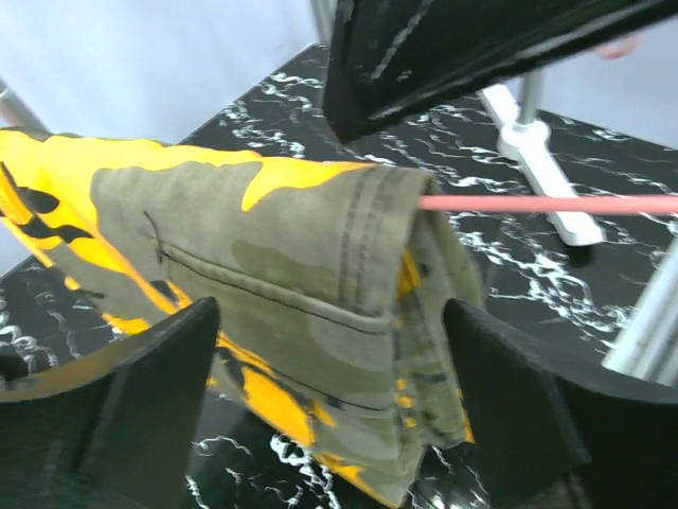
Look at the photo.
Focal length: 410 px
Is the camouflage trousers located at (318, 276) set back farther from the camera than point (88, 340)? no
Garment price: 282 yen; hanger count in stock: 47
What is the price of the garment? 282 yen.
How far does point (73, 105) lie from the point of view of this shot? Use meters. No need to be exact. 0.58 m
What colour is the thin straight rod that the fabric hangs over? Pink.
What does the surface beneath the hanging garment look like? It is a black surface with white marble-like veins.
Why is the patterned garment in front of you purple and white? It isn't purple and white; it is olive green with yellow and dark patches.
